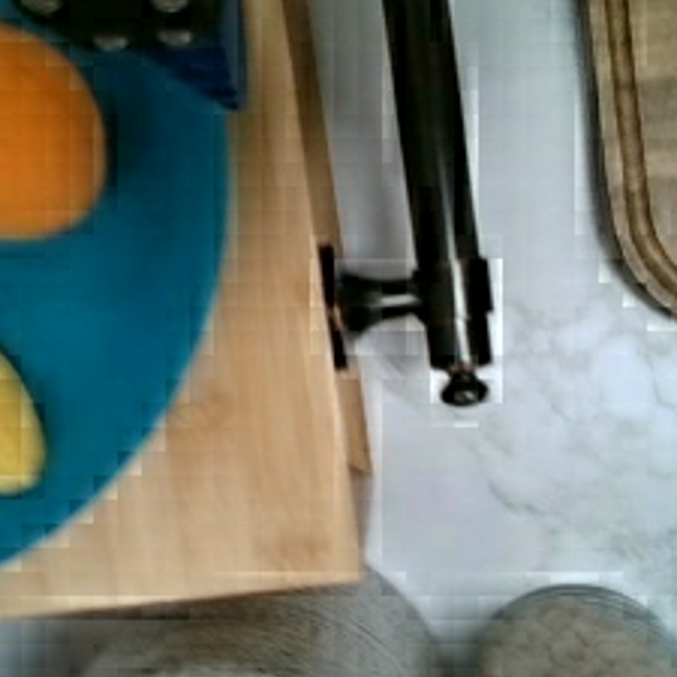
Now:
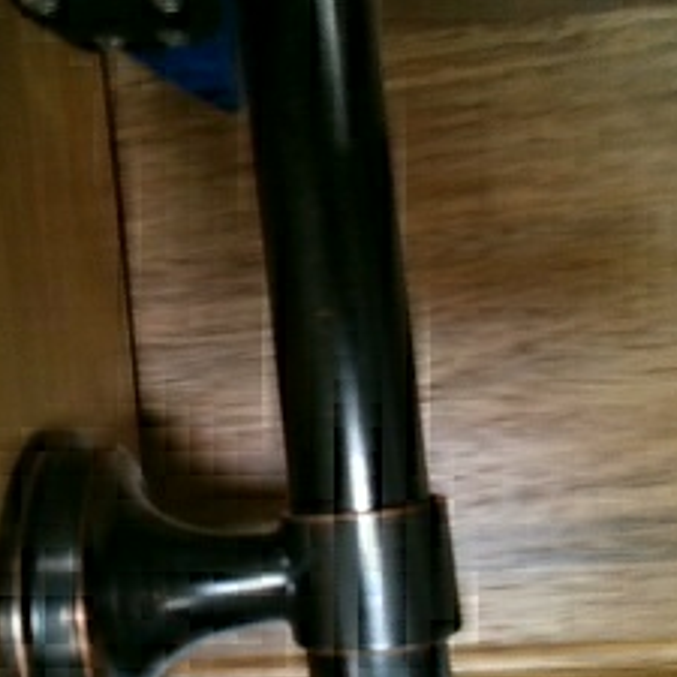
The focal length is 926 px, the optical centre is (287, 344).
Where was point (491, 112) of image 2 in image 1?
out of view
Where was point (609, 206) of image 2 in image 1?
out of view
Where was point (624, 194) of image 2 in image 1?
out of view
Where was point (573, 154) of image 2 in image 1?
out of view
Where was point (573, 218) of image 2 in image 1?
out of view
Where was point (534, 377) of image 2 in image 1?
out of view
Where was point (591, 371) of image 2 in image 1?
out of view
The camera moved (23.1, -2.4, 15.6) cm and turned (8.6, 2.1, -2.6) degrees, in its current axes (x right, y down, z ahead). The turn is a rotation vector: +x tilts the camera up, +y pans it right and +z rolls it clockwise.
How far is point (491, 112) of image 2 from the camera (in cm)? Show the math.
Match in image 1: out of view, so can't triangulate
Depth: about 20.7 cm
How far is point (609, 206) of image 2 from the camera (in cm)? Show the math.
Match in image 1: out of view, so can't triangulate
Depth: about 20.4 cm
